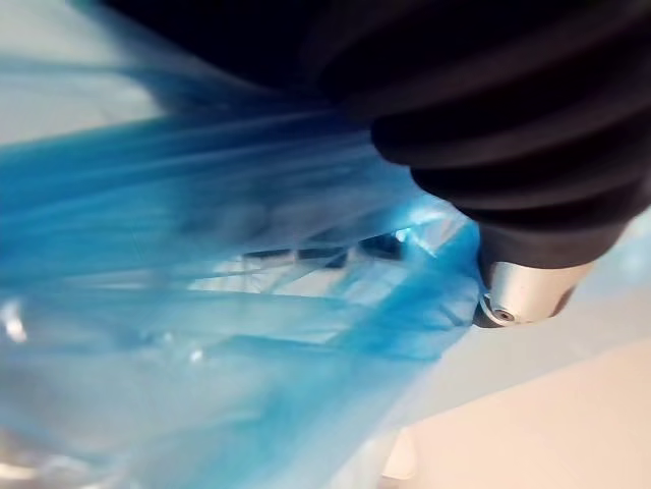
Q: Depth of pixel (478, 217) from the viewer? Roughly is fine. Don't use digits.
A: Nine centimetres
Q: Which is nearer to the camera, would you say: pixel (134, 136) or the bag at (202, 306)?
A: Pixel (134, 136)
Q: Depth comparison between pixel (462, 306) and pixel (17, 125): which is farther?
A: Pixel (462, 306)
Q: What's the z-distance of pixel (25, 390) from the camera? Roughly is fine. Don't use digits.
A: Ten centimetres
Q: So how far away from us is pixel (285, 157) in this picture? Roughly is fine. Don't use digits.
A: Twelve centimetres
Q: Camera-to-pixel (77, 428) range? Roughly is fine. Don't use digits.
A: Twelve centimetres
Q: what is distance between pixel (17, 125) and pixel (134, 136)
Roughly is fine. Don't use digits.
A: Three centimetres
